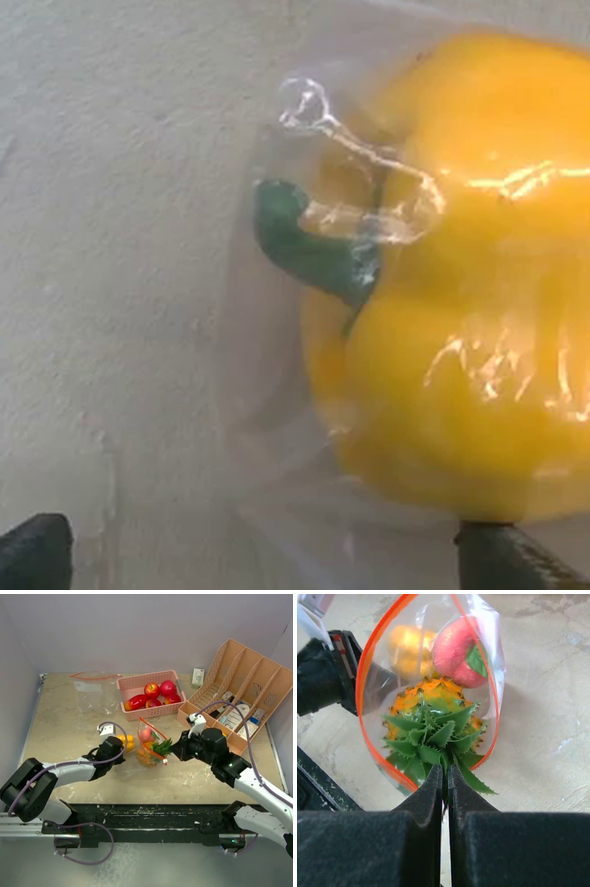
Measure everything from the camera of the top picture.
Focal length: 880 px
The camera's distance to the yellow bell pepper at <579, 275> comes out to 11.4 centimetres.
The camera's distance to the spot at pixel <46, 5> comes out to 16.8 centimetres.
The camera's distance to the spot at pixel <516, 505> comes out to 12.1 centimetres.
